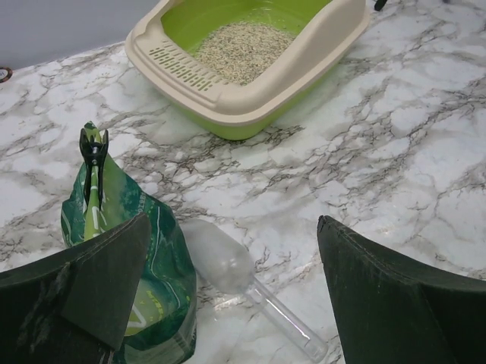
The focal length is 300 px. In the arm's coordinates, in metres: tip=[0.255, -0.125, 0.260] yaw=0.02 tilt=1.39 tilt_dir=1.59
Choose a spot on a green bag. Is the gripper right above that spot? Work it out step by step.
Green bag: at (161, 329)
Where the gripper would land: (244, 299)
Offset right in the image ≈ -0.066 m
Offset up in the image ≈ -0.041 m
Image right, in the arm's axes = (cos(yaw), sin(yaw)) = (cos(0.02), sin(0.02)) = (1.000, 0.020)
Image up, in the arm's axes = (-sin(yaw), cos(yaw)) = (-0.020, 1.000)
Move = offset right * image right + offset up * image up = -0.066 * (1.000, 0.020) + (-0.041) * (-0.020, 1.000) = (-0.065, -0.042) m
Goal = tip + move = (0.255, -0.125) + (-0.065, -0.042) = (0.190, -0.167) m
Length of the move = sqrt((-0.065)^2 + (-0.042)^2) = 0.077 m
Lined up (within 0.02 m)? 0.077 >= 0.02, so no
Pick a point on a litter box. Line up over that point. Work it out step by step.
Litter box: at (161, 45)
Where the gripper would land: (244, 299)
Offset right in the image ≈ -0.122 m
Offset up in the image ≈ 0.345 m
Image right, in the arm's axes = (cos(yaw), sin(yaw)) = (cos(0.02), sin(0.02)) = (1.000, 0.020)
Image up, in the arm's axes = (-sin(yaw), cos(yaw)) = (-0.020, 1.000)
Move = offset right * image right + offset up * image up = -0.122 * (1.000, 0.020) + 0.345 * (-0.020, 1.000) = (-0.129, 0.343) m
Goal = tip + move = (0.255, -0.125) + (-0.129, 0.343) = (0.126, 0.218) m
Length of the move = sqrt((-0.129)^2 + 0.343^2) = 0.366 m
Lined up to begin with (within 0.02 m)? 0.366 >= 0.02, so no
